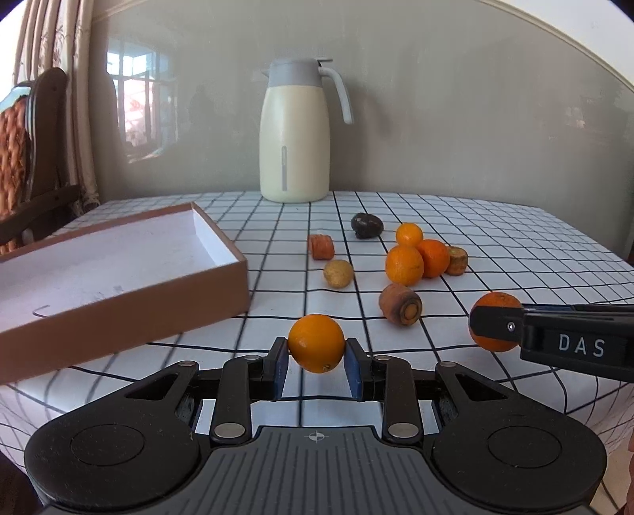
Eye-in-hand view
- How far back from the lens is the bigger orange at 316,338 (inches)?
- 5.5 in
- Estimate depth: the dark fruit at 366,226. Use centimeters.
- 36.7 cm
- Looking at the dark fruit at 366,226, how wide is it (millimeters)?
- 42 mm
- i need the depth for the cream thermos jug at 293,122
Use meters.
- 0.459 m
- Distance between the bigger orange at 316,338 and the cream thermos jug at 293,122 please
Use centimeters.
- 43.3 cm
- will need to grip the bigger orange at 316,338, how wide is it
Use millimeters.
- 30 mm
